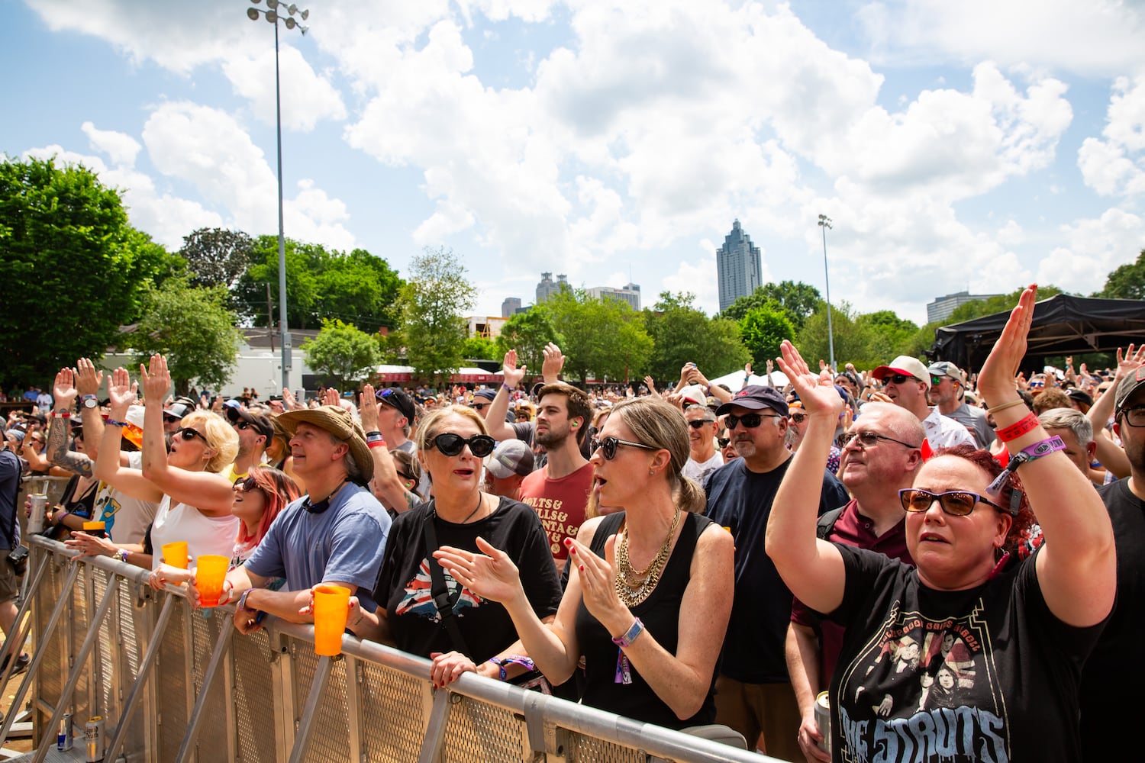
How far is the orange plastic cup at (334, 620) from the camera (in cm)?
237.9
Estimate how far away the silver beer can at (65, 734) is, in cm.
462.9
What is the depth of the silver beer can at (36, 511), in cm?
547.7
